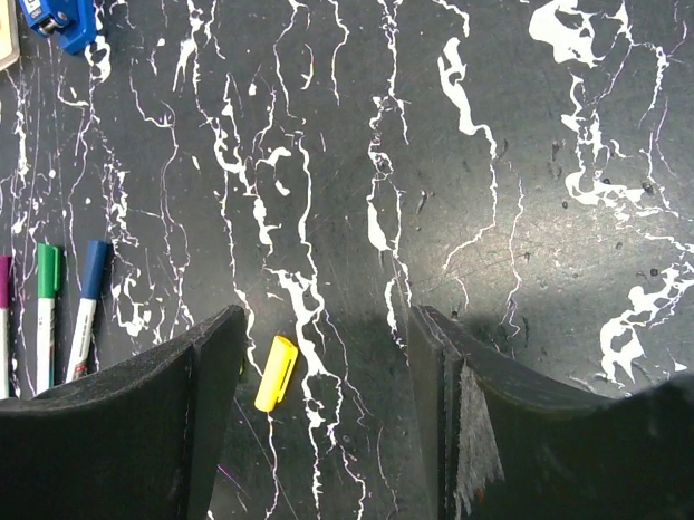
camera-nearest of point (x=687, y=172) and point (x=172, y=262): Point (x=687, y=172).
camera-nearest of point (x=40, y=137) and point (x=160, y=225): Point (x=160, y=225).
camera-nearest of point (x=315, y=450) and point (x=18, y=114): Point (x=315, y=450).
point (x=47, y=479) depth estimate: 0.054 meters.
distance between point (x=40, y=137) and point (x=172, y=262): 0.175 meters.
